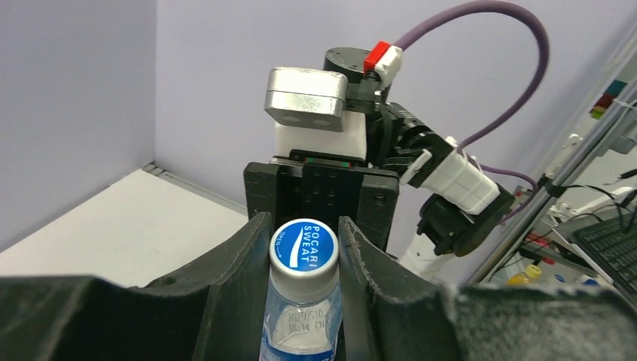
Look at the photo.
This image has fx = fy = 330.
- what depth is the surface at (166, 261) at
I need it in cm. Number only.
= 75.6
- what depth is the surface at (443, 80) at
I need it in cm. Number only.
= 75.0
- what depth is the surface at (593, 345) at
I need it in cm. Number only.
= 3.0
